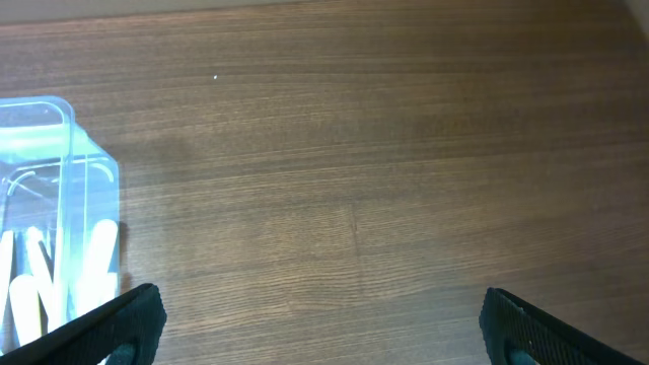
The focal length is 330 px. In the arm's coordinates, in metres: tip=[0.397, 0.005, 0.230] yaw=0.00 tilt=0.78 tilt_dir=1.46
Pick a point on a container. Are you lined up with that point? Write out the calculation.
Container: pixel (42, 170)
Where the gripper would land if lowered straight down: (295, 299)
Offset right in the image: about -0.266 m
Offset up in the image: about 0.122 m
Image right, in the arm's axes = (cos(yaw), sin(yaw)) = (cos(0.00), sin(0.00)) = (1.000, 0.000)
Image up, in the arm's axes = (-sin(yaw), cos(yaw)) = (0.000, 1.000)
Move = offset right * image right + offset up * image up = -0.266 * (1.000, 0.000) + 0.122 * (0.000, 1.000) = (-0.266, 0.122) m
Goal = tip + move = (0.397, 0.005) + (-0.266, 0.122) = (0.131, 0.127) m
Distance to move = sqrt((-0.266)^2 + 0.122^2) = 0.293 m
Lined up (within 0.02 m)? 0.293 >= 0.02, so no
